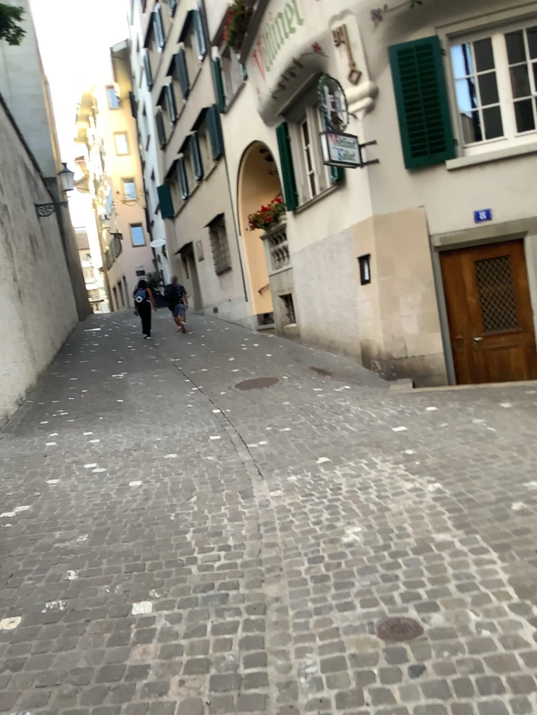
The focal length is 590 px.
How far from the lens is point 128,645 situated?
2.38m

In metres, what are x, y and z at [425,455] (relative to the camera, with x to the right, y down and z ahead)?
(1.19, 0.80, 4.48)

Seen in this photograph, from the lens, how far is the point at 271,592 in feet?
8.82

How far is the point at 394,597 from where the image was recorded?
2.47 meters

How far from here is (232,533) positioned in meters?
3.45

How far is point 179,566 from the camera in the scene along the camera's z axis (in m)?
3.06

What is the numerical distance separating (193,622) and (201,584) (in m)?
0.34

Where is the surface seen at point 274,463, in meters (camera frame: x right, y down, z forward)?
(0.05, 0.91, 4.74)

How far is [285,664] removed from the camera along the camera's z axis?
2176 mm

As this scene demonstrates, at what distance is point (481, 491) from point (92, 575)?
2.26 meters

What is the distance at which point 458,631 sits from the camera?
7.12 feet

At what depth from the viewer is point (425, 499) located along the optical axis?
3549mm

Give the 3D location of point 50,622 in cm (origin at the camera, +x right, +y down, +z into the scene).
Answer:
(-95, 120, 260)

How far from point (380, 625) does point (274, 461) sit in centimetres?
257

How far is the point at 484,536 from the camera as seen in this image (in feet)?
9.61

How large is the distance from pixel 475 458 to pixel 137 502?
2.44 metres
